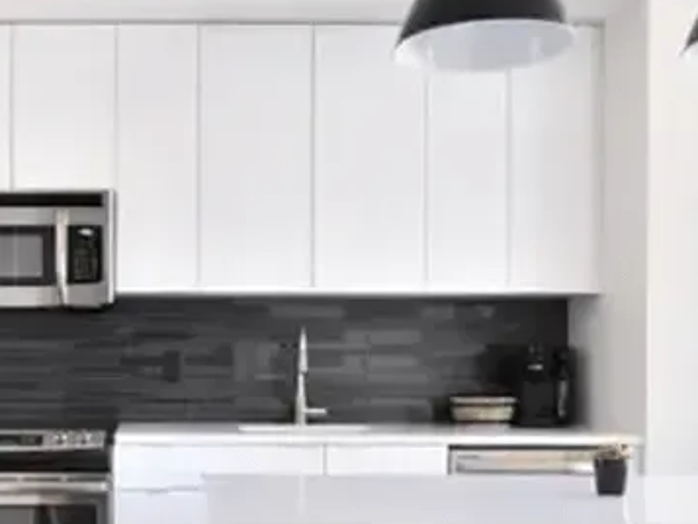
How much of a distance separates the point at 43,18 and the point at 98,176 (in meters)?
0.61

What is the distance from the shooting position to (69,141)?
4.40m

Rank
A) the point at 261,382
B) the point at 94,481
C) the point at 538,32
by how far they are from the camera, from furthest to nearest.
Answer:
1. the point at 261,382
2. the point at 94,481
3. the point at 538,32

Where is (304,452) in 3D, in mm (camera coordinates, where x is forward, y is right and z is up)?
(4133, -156, -667)

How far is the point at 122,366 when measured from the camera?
4743 millimetres

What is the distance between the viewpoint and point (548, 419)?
4768mm

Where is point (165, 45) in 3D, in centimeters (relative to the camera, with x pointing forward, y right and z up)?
(447, -69, 80)

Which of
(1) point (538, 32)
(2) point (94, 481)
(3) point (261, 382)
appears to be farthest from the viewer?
(3) point (261, 382)

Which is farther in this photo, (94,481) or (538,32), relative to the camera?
(94,481)

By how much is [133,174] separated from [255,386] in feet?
3.32

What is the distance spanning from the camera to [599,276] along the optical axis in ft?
15.2

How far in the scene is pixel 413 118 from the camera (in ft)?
15.0

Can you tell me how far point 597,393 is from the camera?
4648mm

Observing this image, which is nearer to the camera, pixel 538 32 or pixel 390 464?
pixel 538 32

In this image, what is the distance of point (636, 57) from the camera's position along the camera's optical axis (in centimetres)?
438

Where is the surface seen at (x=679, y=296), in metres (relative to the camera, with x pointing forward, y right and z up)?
(4.24, 1.12, -0.13)

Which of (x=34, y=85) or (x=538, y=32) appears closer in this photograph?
(x=538, y=32)

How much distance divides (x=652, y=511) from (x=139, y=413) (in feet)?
9.23

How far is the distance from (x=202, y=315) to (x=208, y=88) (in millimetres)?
918

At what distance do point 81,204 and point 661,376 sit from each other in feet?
7.10

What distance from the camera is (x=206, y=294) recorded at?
452 centimetres

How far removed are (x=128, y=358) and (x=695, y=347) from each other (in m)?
2.14

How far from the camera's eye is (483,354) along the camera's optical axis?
494 centimetres
